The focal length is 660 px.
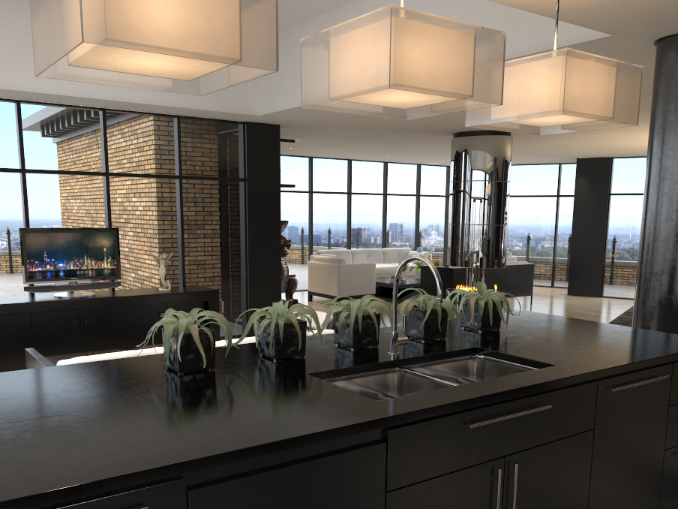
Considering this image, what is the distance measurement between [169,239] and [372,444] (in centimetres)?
667

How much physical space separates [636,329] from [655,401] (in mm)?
721

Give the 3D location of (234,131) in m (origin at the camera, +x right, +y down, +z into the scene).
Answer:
(-1.31, -1.52, 8.54)

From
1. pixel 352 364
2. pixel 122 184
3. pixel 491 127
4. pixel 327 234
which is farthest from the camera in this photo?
pixel 327 234

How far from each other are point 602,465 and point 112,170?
655 cm

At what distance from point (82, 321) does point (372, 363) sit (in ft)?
17.0

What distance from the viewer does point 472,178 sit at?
9.19 metres

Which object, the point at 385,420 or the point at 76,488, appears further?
the point at 385,420

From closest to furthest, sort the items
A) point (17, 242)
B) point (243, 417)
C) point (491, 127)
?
point (243, 417), point (491, 127), point (17, 242)

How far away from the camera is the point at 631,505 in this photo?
8.76 feet

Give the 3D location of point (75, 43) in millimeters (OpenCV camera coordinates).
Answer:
(-652, -518, 1722)

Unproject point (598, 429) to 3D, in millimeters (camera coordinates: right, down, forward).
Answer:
(1000, 673, 2478)

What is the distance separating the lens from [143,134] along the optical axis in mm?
7892

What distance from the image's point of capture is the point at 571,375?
2360 mm

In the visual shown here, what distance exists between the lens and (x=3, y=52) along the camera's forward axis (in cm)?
646

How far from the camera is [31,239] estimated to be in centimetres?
679

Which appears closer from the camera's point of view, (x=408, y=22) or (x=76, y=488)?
(x=76, y=488)

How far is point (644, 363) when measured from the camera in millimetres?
2629

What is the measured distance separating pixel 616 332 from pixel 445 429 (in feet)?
5.36

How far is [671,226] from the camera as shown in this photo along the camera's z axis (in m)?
4.21

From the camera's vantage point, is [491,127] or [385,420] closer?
[385,420]

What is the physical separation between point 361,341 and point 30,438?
1444mm

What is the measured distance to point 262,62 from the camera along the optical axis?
1955 millimetres
